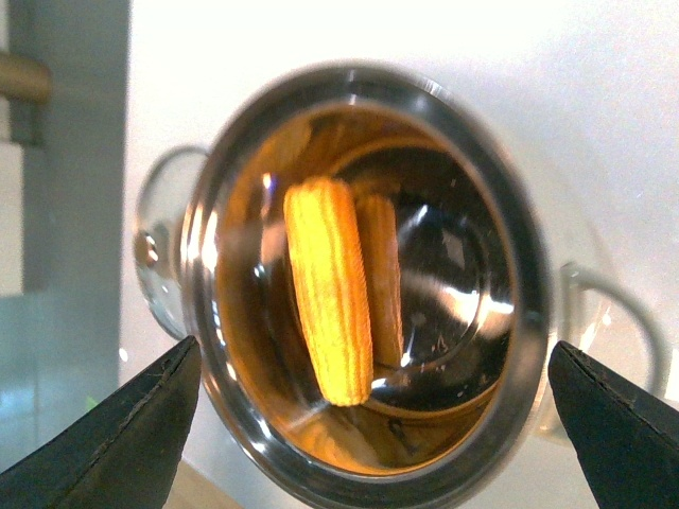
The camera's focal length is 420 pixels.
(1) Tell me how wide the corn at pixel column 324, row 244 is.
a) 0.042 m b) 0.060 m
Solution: a
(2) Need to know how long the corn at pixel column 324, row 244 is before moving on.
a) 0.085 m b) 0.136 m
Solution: b
